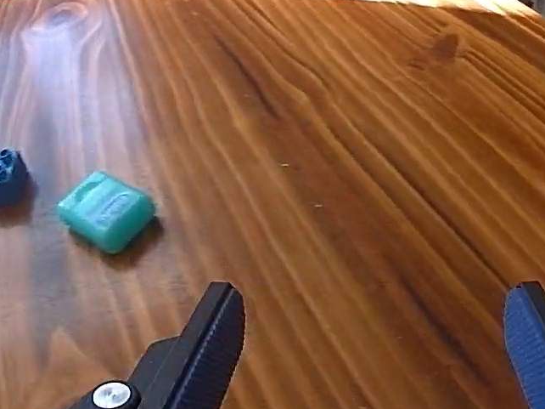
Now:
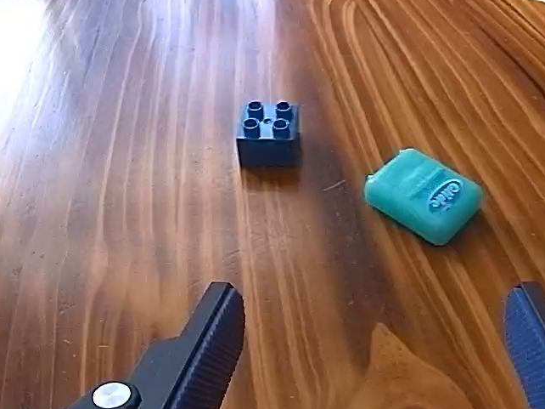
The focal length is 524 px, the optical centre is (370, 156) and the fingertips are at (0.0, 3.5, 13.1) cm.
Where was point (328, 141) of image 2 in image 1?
[51, 175]
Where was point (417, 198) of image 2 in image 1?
[90, 214]
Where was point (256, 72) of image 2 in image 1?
[9, 123]
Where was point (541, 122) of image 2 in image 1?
[243, 118]
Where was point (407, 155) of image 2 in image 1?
[94, 176]
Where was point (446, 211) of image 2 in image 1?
[111, 222]
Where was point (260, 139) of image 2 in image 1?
out of view
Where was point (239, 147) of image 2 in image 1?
out of view
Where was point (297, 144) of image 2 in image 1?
[21, 183]
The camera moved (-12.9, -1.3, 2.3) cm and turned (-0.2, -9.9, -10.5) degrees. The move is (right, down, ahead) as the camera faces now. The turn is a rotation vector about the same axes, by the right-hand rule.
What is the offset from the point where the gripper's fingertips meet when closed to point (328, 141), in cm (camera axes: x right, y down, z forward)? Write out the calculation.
In image 1: (51, 175)
Lens distortion: too large to triangulate
Depth ~ 29.9 cm
Right of the camera = (x - centre x) * depth / focal length = (328 - 370) * 29.9 / 524 = -2.4 cm
Down from the camera = (y - centre y) * depth / focal length = (141 - 156) * 29.9 / 524 = -0.9 cm
Offset = (right, down, depth) - fingertips = (-2.4, -0.9, 29.9) - (0.0, 3.5, 13.1) = (-2.4, -4.4, 16.8) cm
Between the fingers? no
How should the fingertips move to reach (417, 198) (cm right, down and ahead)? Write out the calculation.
In image 1: (90, 214)
Lens distortion: too large to triangulate
Depth ~ 24.6 cm
Right of the camera = (x - centre x) * depth / focal length = (417 - 370) * 24.6 / 524 = 2.2 cm
Down from the camera = (y - centre y) * depth / focal length = (198 - 156) * 24.6 / 524 = 2.0 cm
Offset = (right, down, depth) - fingertips = (2.2, 2.0, 24.6) - (0.0, 3.5, 13.1) = (2.2, -1.5, 11.5) cm
Between the fingers? no
